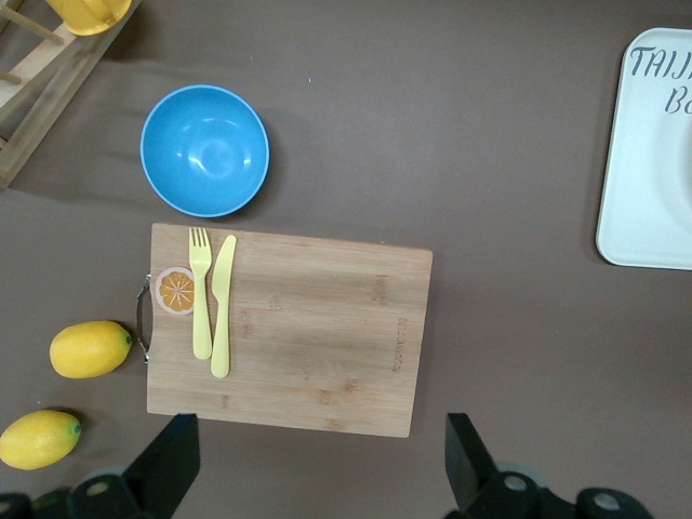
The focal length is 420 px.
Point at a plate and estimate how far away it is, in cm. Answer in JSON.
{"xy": [644, 218], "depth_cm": 49.8}
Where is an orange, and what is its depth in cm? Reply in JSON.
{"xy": [174, 289], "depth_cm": 48.7}
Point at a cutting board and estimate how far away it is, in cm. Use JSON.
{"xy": [328, 318], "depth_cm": 49.9}
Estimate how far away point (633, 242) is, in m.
0.501
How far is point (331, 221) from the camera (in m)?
0.495
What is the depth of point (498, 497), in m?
0.099
